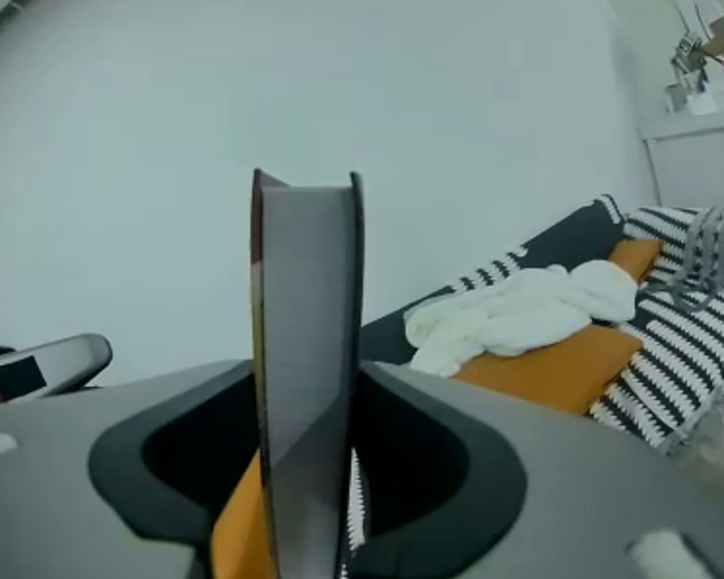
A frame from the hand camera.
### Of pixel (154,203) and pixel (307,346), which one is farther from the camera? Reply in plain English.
Looks like pixel (154,203).

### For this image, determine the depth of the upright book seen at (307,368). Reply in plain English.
The depth is 9.5 centimeters.

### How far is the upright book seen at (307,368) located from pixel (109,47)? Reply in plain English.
Around 138.4 centimeters, point to point.

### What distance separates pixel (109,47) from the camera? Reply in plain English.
61.5 centimeters or so.

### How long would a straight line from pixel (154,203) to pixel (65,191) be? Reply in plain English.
Straight line: 43.3 centimeters.

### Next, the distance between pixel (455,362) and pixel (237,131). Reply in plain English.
About 95.2 centimeters apart.

